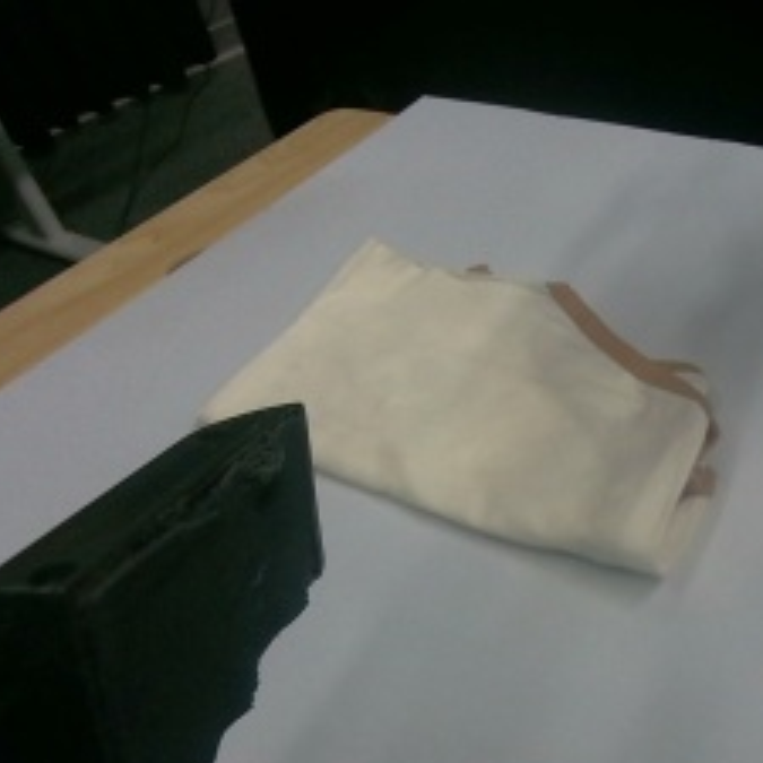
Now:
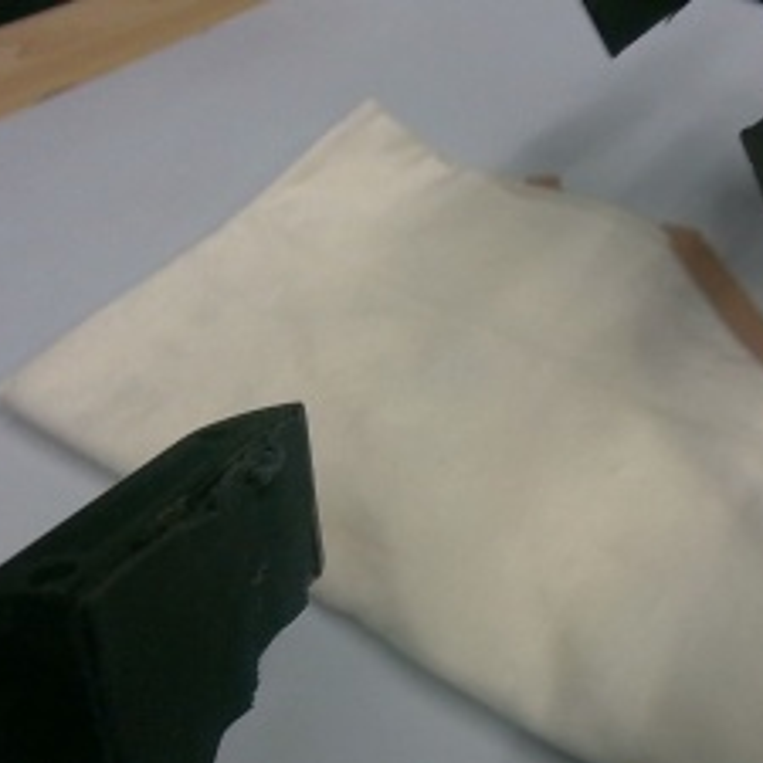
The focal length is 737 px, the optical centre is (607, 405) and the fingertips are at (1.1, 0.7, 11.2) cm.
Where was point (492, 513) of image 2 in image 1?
[453, 438]
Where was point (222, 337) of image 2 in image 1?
[305, 376]
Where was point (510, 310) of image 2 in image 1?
[460, 343]
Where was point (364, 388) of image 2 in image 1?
[382, 390]
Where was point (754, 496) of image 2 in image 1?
[592, 415]
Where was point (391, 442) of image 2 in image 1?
[398, 413]
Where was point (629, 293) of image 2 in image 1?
[527, 325]
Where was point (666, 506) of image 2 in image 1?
[545, 425]
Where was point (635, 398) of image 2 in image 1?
[531, 377]
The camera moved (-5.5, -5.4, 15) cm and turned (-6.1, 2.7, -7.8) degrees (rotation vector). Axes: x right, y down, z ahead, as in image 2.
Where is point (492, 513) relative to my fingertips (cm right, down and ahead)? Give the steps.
Same point in image 1: (453, 438)
Lens distortion: small
Without the rotation = (453, 438) rotated by (6.1, -2.7, 7.8) degrees = (418, 336)
Parallax in y = 336 - 513 = -177 px
Pixels from centre = 336 - 405 = -69 px
Depth = (focal length × move down - pixels from centre × move ahead) / parallax = (737 × (-5.4) - (-69) × 15) / (-177) = (-3979.8 - (-1035)) / (-177) = -2944.8 / (-177) = 16.6 cm
Right of the camera = (x - centre x) × depth / focal length = (492 - 607) × 16.6 / 737 = -2.6 cm
Down from the camera = (y - centre y) × depth / focal length = (513 - 405) × 16.6 / 737 = 2.4 cm
From the fingertips = (right, down, depth) - fingertips = (-2.6, 2.4, 16.6) - (1.1, 0.7, 11.2) = (-3.7, 1.7, 5.4) cm
Would closing now pinch that exact spot? no
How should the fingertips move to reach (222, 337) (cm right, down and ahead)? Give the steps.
Same point in image 1: (305, 376)
Lens distortion: small
Without the rotation = (305, 376) rotated by (6.1, -2.7, 7.8) degrees = (272, 251)
Parallax in y = 251 - 337 = -86 px
Pixels from centre = 251 - 405 = -154 px
Depth = (focal length × move down - pixels from centre × move ahead) / parallax = (737 × (-5.4) - (-154) × 15) / (-86) = (-3979.8 - (-2310)) / (-86) = -1669.8 / (-86) = 19.4 cm
Right of the camera = (x - centre x) × depth / focal length = (222 - 607) × 19.4 / 737 = -10.1 cm
Down from the camera = (y - centre y) × depth / focal length = (337 - 405) × 19.4 / 737 = -1.8 cm
From the fingertips = (right, down, depth) - fingertips = (-10.1, -1.8, 19.4) - (1.1, 0.7, 11.2) = (-11.2, -2.5, 8.2) cm
Would closing now pinch that exact spot? no
